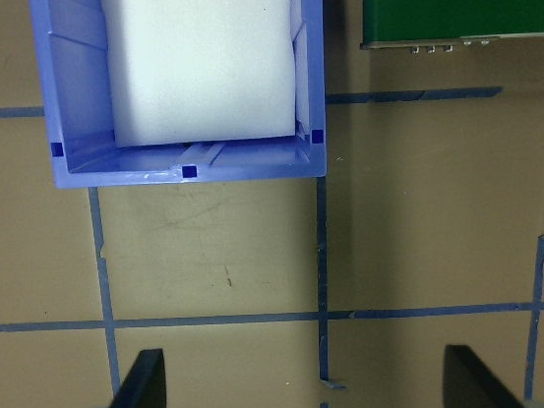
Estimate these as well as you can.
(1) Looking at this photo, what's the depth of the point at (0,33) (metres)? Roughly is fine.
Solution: 0.44 metres from the camera.
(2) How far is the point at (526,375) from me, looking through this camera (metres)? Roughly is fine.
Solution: Around 0.53 metres.
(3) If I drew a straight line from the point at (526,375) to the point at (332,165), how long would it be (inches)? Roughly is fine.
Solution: Around 13 inches, point to point.
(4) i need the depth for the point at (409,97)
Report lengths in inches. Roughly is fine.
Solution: I'd say 18 inches.
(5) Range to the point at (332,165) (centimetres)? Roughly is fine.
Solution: About 47 centimetres from the camera.
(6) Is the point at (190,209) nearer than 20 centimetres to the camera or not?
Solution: no
